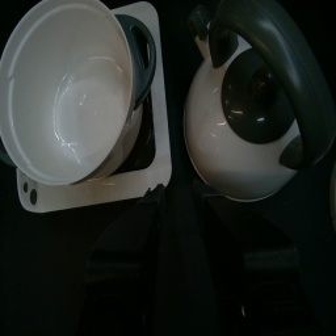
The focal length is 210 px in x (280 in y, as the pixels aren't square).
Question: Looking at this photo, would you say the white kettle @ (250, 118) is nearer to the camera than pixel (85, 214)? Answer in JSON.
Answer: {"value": true}

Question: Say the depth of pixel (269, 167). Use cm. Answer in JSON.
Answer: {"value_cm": 15.9}

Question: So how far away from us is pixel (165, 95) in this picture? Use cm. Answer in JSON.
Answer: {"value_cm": 22.5}

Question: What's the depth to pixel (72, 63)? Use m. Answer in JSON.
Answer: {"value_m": 0.203}

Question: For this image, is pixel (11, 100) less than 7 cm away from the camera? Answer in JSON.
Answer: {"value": false}

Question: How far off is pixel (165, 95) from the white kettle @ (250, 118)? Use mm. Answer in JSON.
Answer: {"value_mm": 104}

